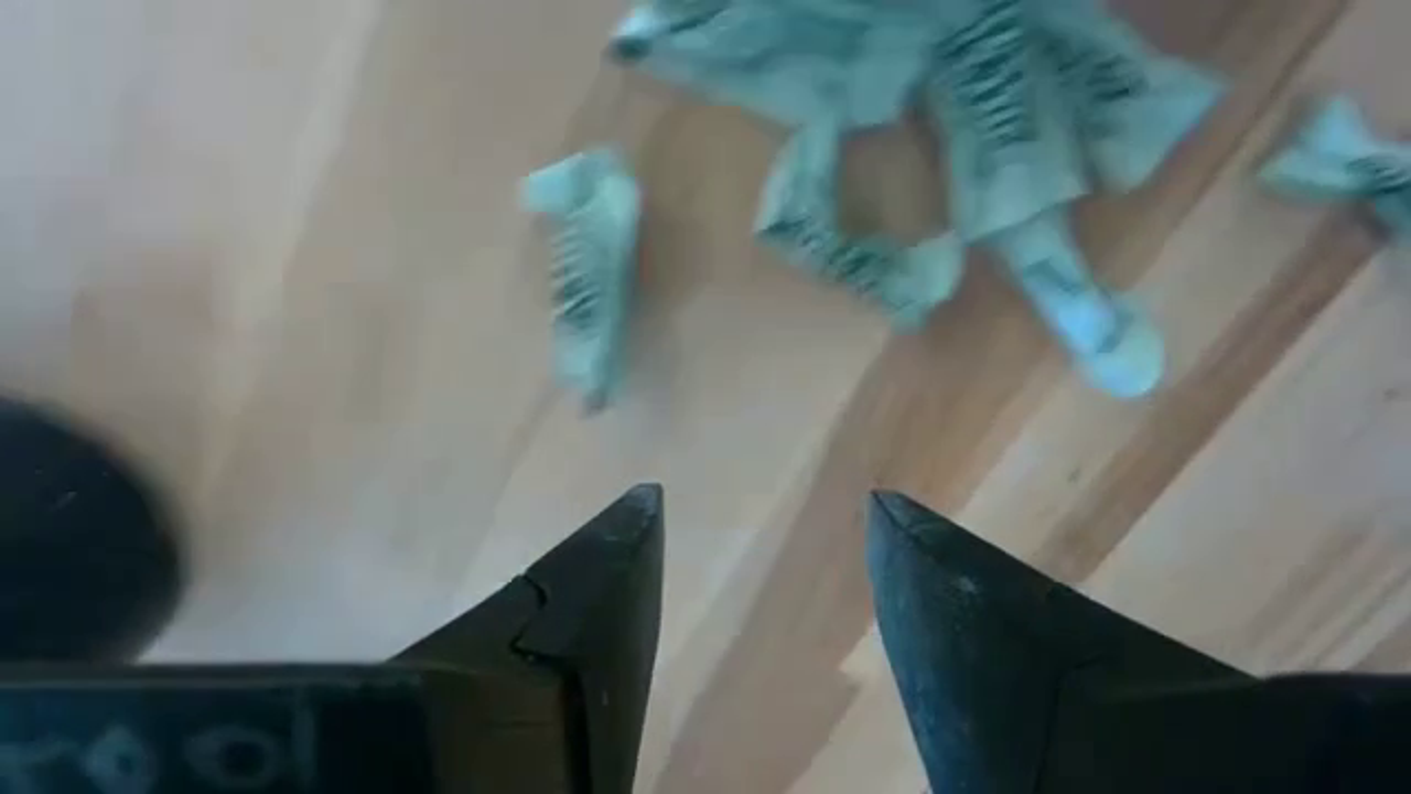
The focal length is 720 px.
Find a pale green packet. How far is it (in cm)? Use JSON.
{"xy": [580, 190], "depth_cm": 15.3}
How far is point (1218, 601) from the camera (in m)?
0.201
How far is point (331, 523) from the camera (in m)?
0.194
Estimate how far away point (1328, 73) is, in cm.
15.3
